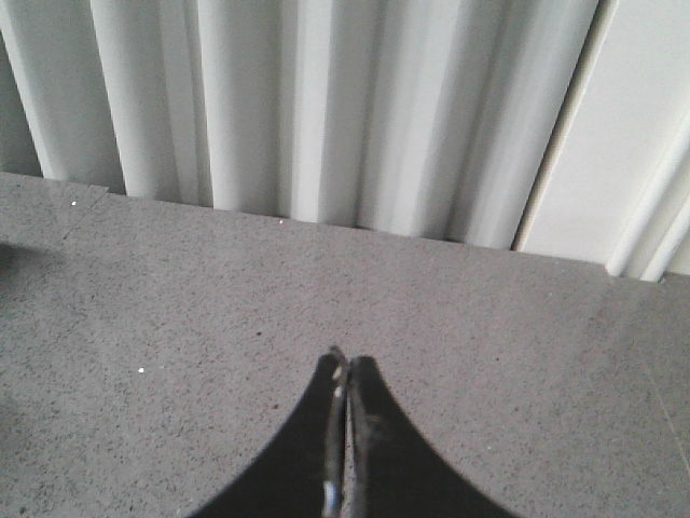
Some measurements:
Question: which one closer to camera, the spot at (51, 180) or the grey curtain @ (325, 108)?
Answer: From the camera's viewpoint, the closer of the spot at (51, 180) and the grey curtain @ (325, 108) is the grey curtain @ (325, 108).

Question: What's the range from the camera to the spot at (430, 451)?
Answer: The spot at (430, 451) sits 3.0 in from the camera.

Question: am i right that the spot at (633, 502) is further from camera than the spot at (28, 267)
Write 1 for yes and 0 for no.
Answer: 0

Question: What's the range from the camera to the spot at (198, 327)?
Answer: From where the picture was taken, the spot at (198, 327) is about 21.9 in away.

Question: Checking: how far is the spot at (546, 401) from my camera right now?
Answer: The range from the camera to the spot at (546, 401) is 20.5 in.

